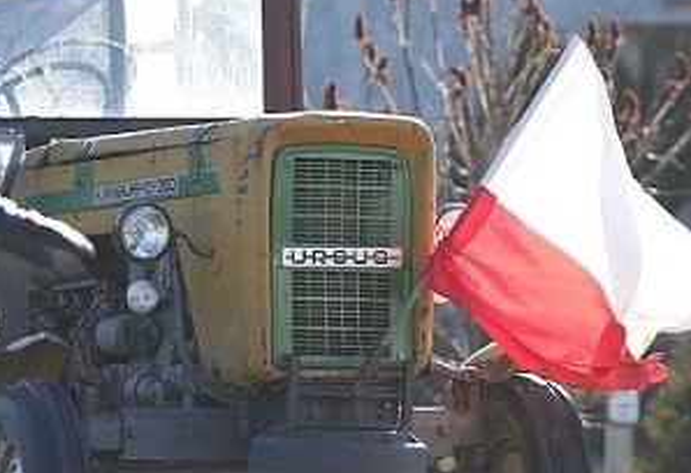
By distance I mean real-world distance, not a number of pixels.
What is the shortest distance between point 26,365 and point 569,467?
6.21 ft

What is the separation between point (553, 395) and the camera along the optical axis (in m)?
11.4

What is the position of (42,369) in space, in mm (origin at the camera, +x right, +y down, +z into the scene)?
(-1035, 457, 11539)

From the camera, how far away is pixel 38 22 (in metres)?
12.5

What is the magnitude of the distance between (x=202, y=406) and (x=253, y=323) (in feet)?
1.39

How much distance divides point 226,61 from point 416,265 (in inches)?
76.5

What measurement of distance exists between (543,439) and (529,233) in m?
0.71

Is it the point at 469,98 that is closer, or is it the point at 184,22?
the point at 184,22

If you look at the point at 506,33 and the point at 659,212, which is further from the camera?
the point at 506,33

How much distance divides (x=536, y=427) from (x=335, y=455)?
1.06 m

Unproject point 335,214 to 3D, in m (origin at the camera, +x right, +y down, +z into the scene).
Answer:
(-0.03, -0.07, 10.89)

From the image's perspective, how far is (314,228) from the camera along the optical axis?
10.9 metres

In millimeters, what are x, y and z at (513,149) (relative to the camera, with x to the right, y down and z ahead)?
(552, -286, 11137)

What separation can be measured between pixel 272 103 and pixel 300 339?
1.96m

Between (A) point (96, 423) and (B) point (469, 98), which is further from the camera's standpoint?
(B) point (469, 98)

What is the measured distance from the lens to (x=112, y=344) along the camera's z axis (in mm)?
11289

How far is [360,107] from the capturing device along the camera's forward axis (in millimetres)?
25200

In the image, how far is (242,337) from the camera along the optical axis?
1088 cm

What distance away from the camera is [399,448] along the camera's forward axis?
10.5m

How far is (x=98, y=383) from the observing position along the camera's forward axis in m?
11.5

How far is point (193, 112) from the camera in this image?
41.2ft
